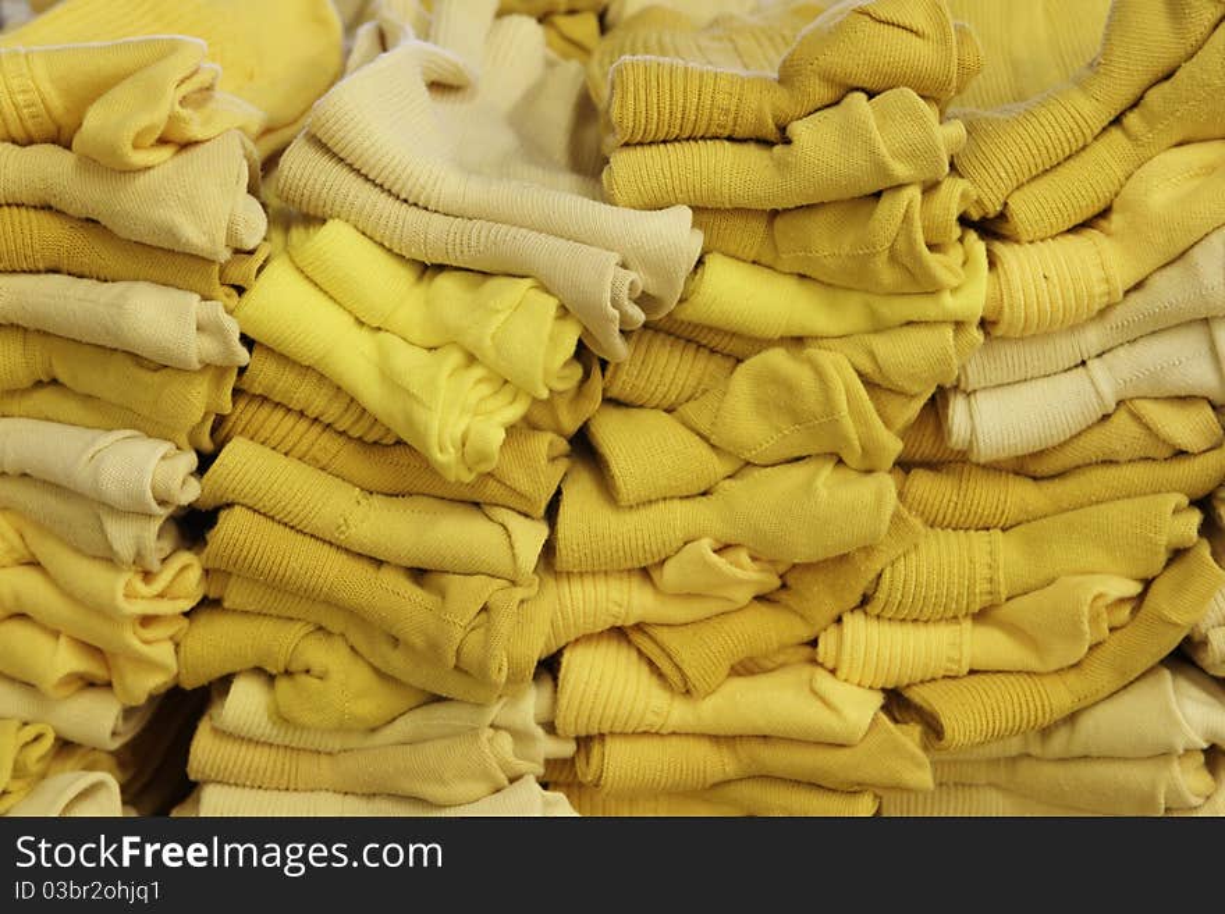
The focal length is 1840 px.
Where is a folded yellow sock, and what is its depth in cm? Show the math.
Position in the image: (369, 806)
Edges: (180, 806), (570, 806)
Size in the image = 570 - 180 = 390 px
True size ≈ 12.5 cm
Distance = focal length × true size / size in the image = 1840 × 12.5 / 390 = 59.0 cm
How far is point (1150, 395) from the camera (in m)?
0.567
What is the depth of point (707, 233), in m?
0.553
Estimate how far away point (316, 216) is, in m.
0.557
